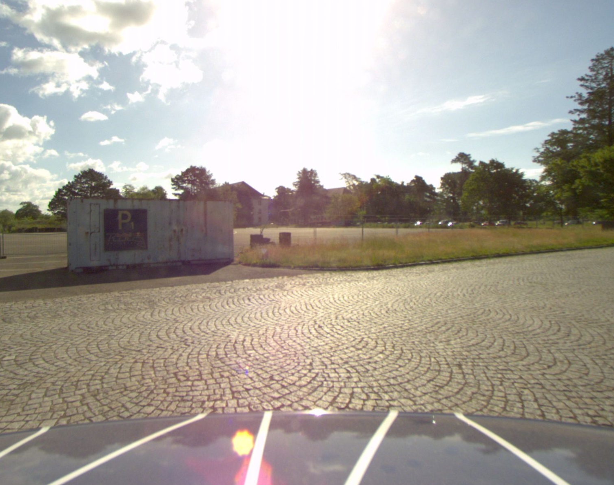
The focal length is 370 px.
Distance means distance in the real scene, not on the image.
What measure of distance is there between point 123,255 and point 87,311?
581 centimetres

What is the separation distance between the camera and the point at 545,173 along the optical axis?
58899 millimetres

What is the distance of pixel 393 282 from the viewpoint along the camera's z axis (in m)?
11.5

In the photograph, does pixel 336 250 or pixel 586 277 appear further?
pixel 336 250

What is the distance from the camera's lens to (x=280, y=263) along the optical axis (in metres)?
14.6

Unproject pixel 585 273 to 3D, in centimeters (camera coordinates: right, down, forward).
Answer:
(911, 98, 1351)

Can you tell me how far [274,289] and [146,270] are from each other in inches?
236

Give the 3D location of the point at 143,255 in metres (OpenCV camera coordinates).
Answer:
(-6.07, 0.48, 13.04)

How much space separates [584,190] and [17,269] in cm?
5957

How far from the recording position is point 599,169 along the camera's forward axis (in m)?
53.3

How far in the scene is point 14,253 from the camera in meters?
19.3

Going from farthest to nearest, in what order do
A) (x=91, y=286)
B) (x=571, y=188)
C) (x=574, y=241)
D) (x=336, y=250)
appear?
(x=571, y=188), (x=574, y=241), (x=336, y=250), (x=91, y=286)

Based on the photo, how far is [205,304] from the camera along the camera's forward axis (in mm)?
8003

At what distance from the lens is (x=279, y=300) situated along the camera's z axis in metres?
8.89

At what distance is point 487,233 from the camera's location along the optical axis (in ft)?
83.6

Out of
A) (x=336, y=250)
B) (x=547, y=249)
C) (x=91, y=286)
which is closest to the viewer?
(x=91, y=286)

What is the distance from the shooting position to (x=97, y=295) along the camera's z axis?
8931mm

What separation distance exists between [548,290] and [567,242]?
18.6 m

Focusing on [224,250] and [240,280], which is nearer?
[240,280]

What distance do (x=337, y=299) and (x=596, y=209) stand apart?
56.3 m

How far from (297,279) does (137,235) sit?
601 cm

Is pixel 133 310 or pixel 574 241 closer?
pixel 133 310

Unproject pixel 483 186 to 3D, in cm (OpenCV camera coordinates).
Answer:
(2911, -961, 6595)
